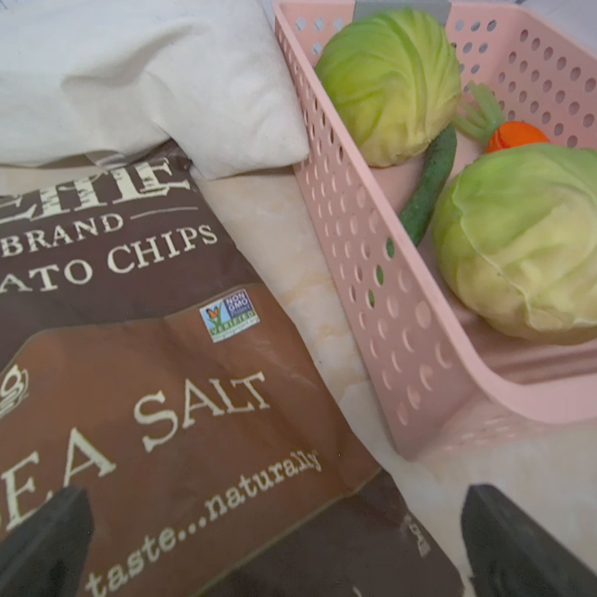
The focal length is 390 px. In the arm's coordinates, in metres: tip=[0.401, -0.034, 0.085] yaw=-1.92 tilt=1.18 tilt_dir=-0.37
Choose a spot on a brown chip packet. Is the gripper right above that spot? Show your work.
Brown chip packet: at (107, 364)
Where the gripper would land: (270, 524)
Offset right in the picture ≈ -0.061 m
Offset up in the picture ≈ 0.046 m
Picture right, in the arm's axes = (cos(yaw), sin(yaw)) = (cos(-1.92), sin(-1.92)) = (-0.342, -0.940)
Picture up, in the arm's axes = (-sin(yaw), cos(yaw)) = (0.940, -0.342)
Move = offset right · picture right + offset up · picture up = -0.061 · (-0.342, -0.940) + 0.046 · (0.940, -0.342) = (0.064, 0.042) m
New position = tip + move = (0.401, -0.034) + (0.064, 0.042) = (0.465, 0.008) m
Length of the move = √(0.064² + 0.042²) = 0.077 m
Lined up (within 0.02 m)? 0.077 ≥ 0.02, so no
